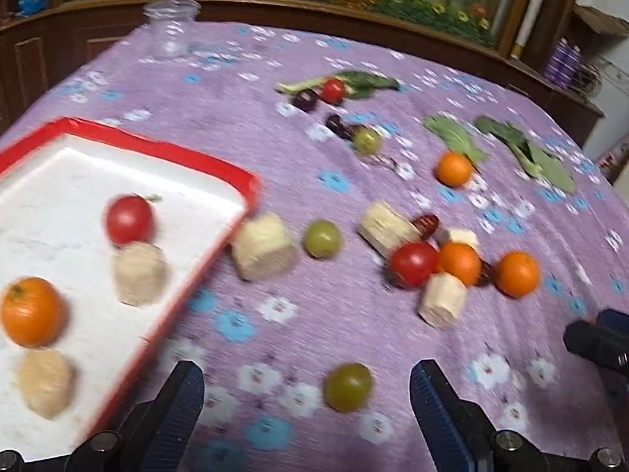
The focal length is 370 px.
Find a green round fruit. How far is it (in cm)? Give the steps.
Pixel: (349, 384)
Endpoints: (324, 387), (372, 387)
Apparent size = 372 - 324 = 48 px
Real size ≈ 2.3 cm
Depth = focal length × real size / apparent size = 370 × 2.3 / 48 = 17.7 cm
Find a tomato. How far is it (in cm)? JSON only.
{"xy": [128, 220], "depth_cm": 19.1}
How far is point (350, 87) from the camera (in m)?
0.440
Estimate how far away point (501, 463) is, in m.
0.066
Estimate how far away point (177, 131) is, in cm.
31.5
